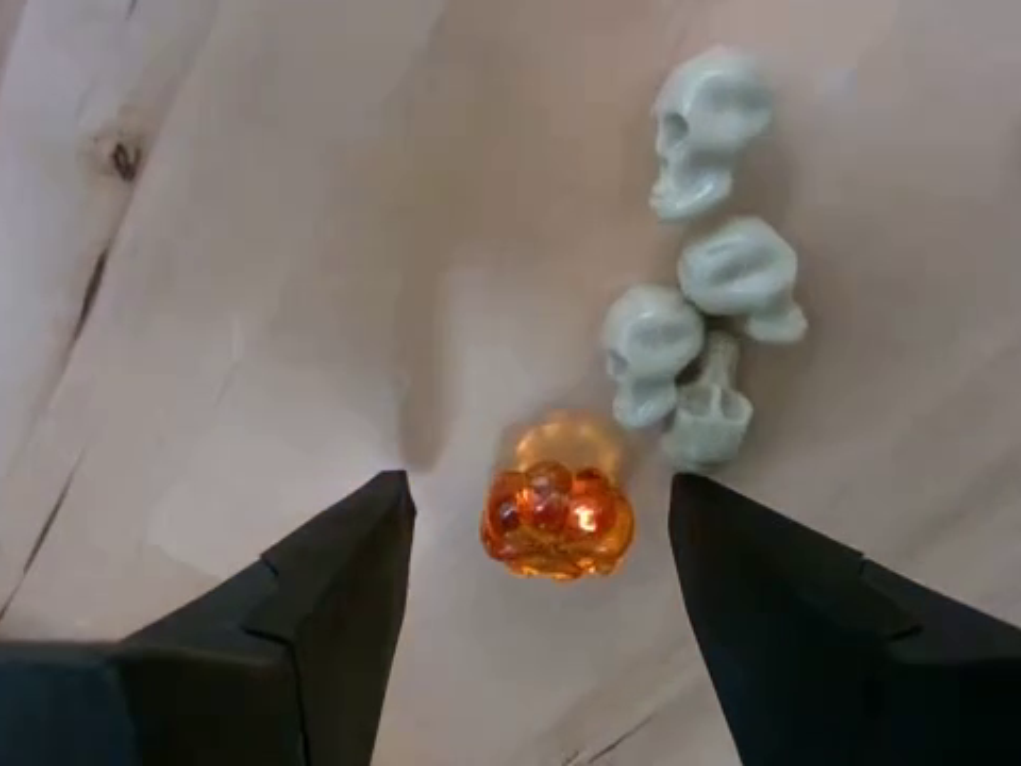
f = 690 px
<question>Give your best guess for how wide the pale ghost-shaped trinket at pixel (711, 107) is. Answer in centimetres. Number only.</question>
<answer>1.2</answer>
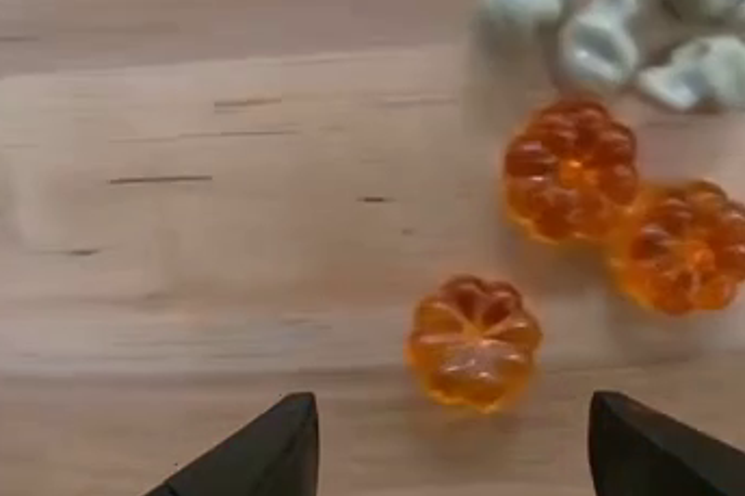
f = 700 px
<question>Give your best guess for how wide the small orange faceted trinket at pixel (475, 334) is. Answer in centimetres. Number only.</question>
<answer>2.1</answer>
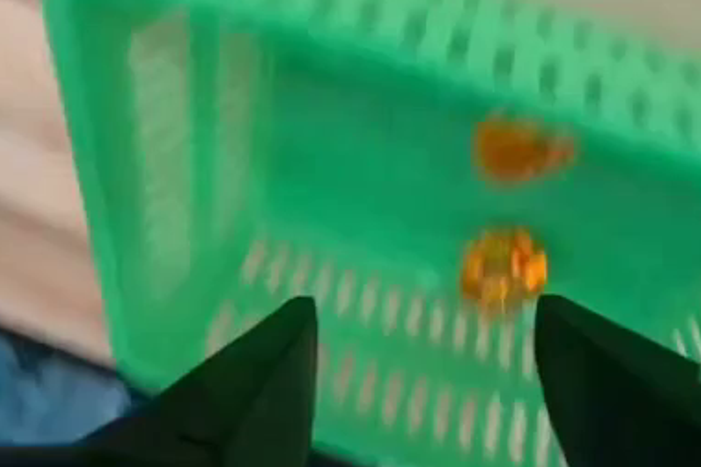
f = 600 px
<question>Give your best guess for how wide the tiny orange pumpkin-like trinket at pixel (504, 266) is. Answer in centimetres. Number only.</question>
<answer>2.3</answer>
